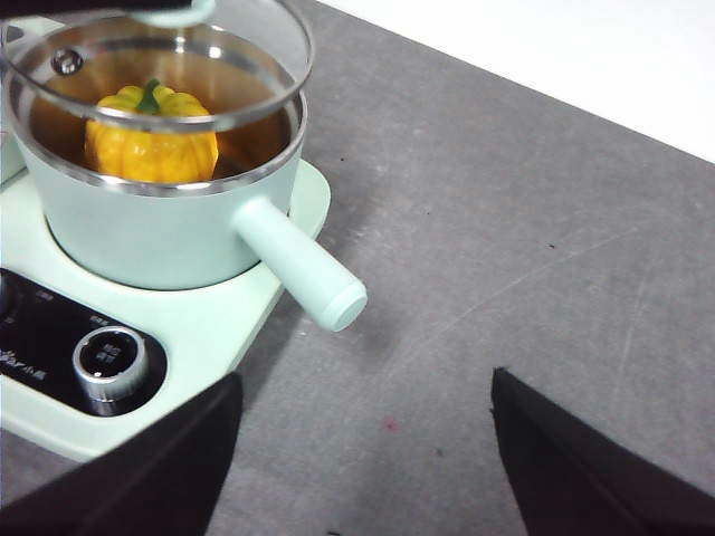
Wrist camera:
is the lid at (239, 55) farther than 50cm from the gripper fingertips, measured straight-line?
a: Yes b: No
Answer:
b
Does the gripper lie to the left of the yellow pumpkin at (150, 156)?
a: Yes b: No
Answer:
b
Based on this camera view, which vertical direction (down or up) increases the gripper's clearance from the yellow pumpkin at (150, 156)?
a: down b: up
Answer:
a
